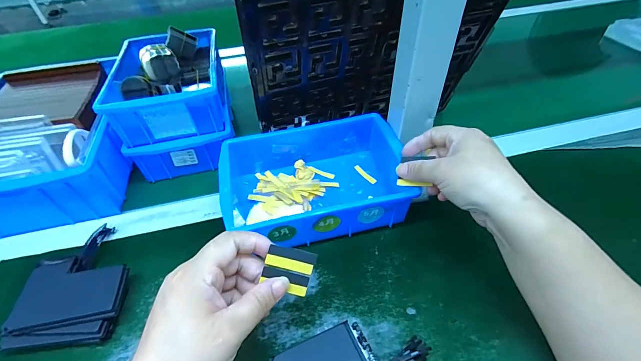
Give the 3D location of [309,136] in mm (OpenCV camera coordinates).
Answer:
(-14, -56, 400)

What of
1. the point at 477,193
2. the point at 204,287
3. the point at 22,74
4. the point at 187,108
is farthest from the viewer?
the point at 22,74

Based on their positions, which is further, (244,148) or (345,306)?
(244,148)

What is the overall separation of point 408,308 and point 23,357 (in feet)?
1.139

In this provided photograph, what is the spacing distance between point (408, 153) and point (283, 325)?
21.0cm

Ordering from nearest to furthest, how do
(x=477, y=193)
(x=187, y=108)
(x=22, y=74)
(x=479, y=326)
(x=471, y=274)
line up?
(x=477, y=193) < (x=479, y=326) < (x=471, y=274) < (x=187, y=108) < (x=22, y=74)

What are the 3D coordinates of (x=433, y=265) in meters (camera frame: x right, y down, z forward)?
(0.118, 0.088, 0.328)

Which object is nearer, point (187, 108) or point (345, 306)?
point (345, 306)

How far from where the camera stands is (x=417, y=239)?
1.153 ft

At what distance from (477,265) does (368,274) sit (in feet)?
0.370

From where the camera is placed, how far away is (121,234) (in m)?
0.368

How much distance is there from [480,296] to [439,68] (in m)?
0.222

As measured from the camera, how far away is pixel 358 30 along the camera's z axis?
0.328m

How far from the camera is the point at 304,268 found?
0.236 meters

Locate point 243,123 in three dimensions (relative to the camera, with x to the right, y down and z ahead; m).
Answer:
(-0.143, -0.106, 0.585)

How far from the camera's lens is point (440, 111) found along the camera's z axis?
517mm

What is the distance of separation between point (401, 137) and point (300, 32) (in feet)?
0.516

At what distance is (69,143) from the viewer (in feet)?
1.211

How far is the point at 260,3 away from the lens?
0.269 m

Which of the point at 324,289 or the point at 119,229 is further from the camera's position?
the point at 119,229

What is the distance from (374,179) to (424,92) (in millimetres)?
122

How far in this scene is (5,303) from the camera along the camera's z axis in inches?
12.04

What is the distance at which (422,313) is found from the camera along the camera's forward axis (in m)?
0.292
